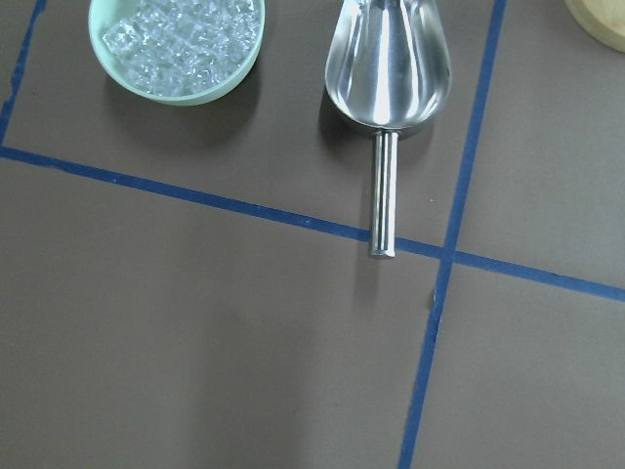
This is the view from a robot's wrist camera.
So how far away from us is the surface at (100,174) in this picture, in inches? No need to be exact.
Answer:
15 in
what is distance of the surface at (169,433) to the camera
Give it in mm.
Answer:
366 mm
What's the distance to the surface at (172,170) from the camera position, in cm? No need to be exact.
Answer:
39 cm
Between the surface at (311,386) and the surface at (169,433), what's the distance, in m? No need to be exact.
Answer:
0.12 m
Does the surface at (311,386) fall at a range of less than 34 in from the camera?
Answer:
Yes
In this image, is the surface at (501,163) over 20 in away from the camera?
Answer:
No
